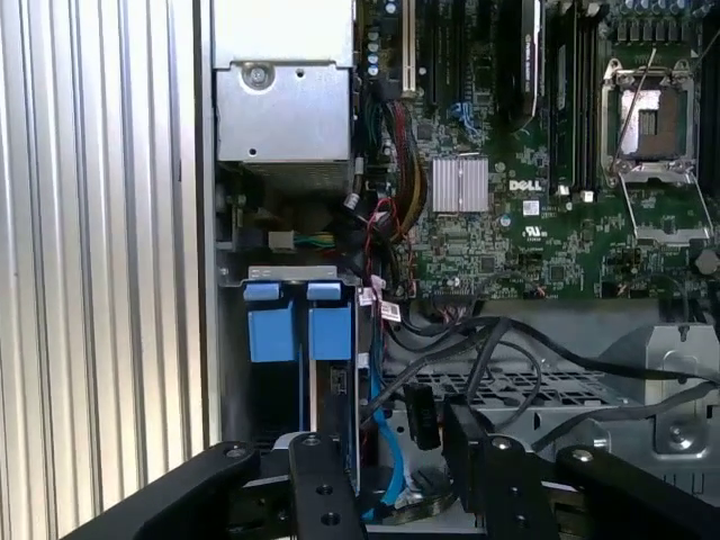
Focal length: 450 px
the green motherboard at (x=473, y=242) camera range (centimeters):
36.2
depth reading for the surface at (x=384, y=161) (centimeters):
35.5
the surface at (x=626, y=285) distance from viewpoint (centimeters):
36.4
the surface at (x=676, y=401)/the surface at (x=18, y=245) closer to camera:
surface at (x=676, y=401)
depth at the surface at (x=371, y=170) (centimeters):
35.2
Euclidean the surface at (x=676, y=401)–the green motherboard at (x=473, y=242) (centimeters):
17.3
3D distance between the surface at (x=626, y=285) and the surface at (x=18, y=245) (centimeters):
50.5
